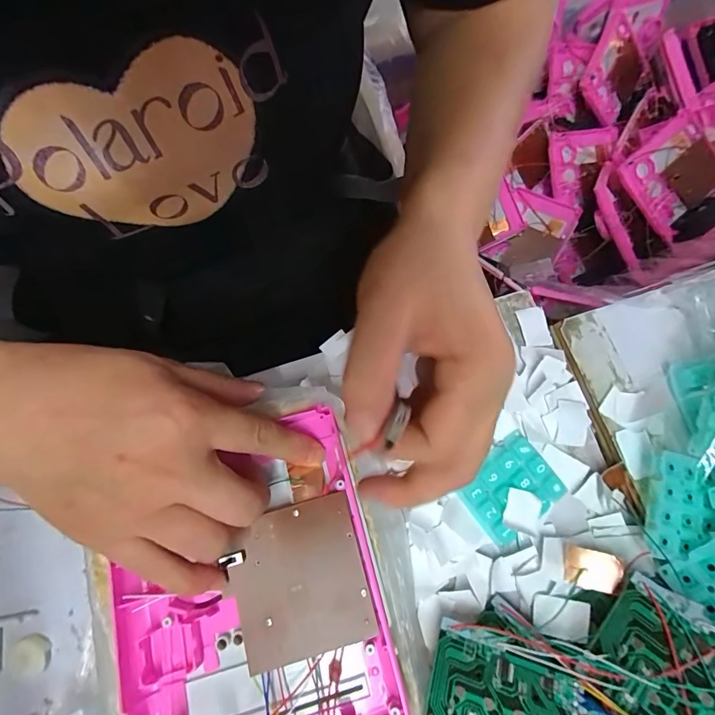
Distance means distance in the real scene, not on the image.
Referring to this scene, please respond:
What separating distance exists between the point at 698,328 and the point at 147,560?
354 mm

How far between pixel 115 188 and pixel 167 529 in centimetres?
15.6

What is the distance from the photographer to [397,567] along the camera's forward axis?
22.8 cm

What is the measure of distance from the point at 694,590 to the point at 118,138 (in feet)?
1.194

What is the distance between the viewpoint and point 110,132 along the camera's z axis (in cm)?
17.6

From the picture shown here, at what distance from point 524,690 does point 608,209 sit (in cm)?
61.9

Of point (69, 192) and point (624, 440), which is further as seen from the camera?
point (624, 440)

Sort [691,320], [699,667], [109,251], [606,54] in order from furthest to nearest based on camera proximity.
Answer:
1. [606,54]
2. [109,251]
3. [691,320]
4. [699,667]

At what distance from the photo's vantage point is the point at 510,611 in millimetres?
240

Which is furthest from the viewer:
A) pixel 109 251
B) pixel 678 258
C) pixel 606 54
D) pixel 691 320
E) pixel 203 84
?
pixel 606 54

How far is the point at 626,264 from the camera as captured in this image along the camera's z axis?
0.623 m

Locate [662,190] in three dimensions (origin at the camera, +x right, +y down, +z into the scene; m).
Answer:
(0.453, -0.248, 0.616)

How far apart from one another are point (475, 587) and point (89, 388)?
237 mm

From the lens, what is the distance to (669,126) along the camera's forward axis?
612 mm

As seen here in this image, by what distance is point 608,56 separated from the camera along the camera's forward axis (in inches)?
26.91

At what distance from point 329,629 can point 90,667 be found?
153 mm

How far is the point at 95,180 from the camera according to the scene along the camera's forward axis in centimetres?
18.3

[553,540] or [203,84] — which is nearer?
[203,84]

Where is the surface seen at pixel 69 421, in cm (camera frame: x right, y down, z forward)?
(-11.9, 2.6, 17.1)

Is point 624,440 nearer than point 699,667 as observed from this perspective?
No

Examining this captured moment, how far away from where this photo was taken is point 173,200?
211mm

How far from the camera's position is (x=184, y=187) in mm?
206

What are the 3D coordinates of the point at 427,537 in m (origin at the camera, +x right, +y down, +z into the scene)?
(0.044, 0.111, 0.257)
